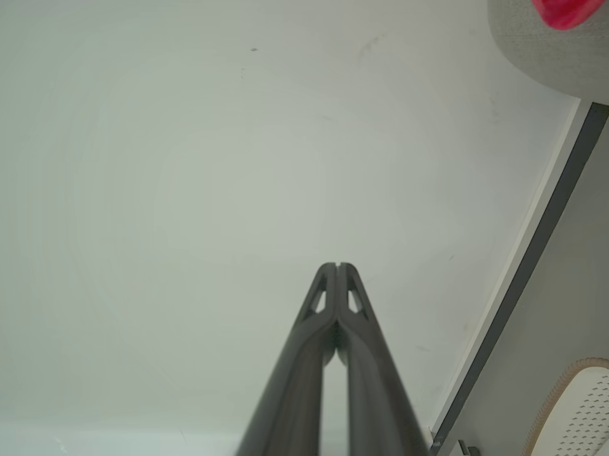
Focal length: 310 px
Relative to the spot at pixel column 424, row 46, the spot at pixel column 236, row 377 is further back by 0.34 m.
The distance of the spot at pixel column 441, row 334 from the spot at pixel column 236, row 377 is about 0.53 m.
The spot at pixel column 493, row 228 and the spot at pixel column 163, row 228 are 0.64 m apart.
As the crow flies, the spot at pixel column 71, row 157 to the spot at pixel column 582, row 414 is 0.88 m.
Of the spot at pixel column 71, row 157 and the spot at pixel column 441, row 334, the more remote from the camera is the spot at pixel column 441, row 334.
Looking at the spot at pixel column 582, row 414 and the spot at pixel column 493, row 228, what sits nearer the lens is the spot at pixel column 582, row 414.
Looking through the camera, the spot at pixel column 163, row 228 is about 0.61 m away.
